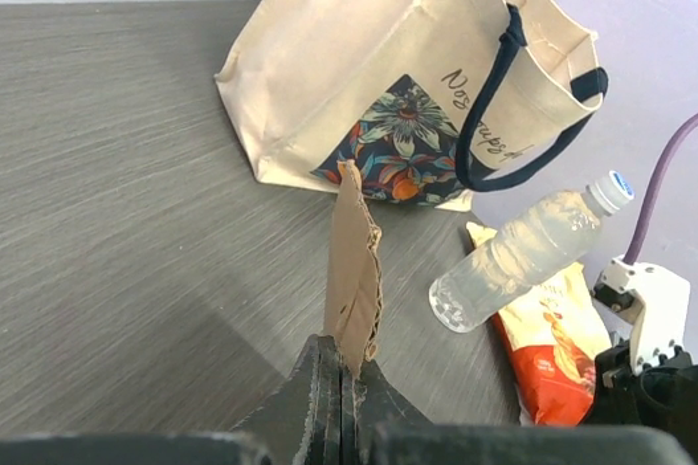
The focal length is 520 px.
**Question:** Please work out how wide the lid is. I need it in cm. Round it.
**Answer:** 3

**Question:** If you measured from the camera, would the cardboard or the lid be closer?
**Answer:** cardboard

